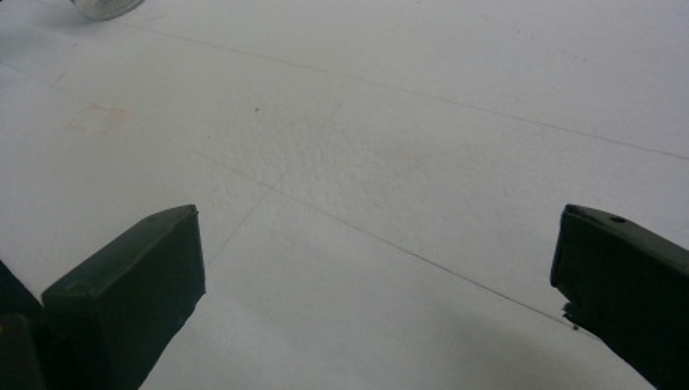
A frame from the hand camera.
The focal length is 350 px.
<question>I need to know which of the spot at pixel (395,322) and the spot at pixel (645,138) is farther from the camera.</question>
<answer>The spot at pixel (645,138).</answer>
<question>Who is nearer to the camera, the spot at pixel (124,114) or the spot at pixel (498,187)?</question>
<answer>The spot at pixel (498,187).</answer>
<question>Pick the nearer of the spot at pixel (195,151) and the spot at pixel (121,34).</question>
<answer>The spot at pixel (195,151).</answer>
